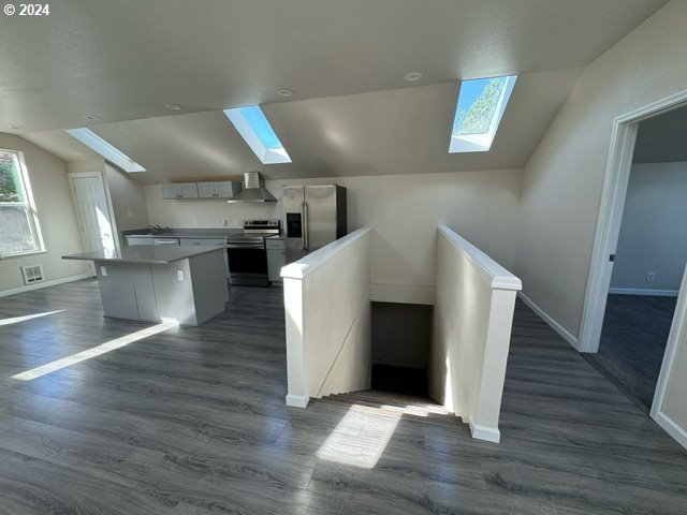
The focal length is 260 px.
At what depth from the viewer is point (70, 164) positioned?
536 centimetres

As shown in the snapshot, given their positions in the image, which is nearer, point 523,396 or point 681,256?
point 523,396

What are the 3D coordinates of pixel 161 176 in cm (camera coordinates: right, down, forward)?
(-383, -171, 555)

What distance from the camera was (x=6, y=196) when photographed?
4566mm

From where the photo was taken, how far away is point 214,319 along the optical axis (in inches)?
137

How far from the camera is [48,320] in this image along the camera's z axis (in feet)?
11.5

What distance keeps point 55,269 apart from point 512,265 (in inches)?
339

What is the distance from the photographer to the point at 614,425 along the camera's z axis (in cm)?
171

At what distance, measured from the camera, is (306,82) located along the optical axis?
270cm

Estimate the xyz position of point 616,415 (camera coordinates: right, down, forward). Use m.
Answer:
(1.85, 1.07, 1.79)

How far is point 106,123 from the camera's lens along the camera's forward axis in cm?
417

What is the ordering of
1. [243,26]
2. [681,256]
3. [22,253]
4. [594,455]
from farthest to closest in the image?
1. [22,253]
2. [681,256]
3. [243,26]
4. [594,455]

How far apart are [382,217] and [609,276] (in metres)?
3.18

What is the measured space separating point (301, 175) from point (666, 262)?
5965 millimetres

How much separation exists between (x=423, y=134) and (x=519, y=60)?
4.55ft

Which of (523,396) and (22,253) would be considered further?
(22,253)

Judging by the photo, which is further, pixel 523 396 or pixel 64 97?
pixel 64 97

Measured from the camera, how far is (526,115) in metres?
3.25

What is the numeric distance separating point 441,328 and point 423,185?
2.47 meters

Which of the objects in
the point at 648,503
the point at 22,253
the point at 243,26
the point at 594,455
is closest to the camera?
the point at 648,503

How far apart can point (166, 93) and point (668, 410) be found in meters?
5.03

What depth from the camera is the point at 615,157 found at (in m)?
2.19

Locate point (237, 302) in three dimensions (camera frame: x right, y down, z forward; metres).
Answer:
(-1.66, 0.70, 4.13)
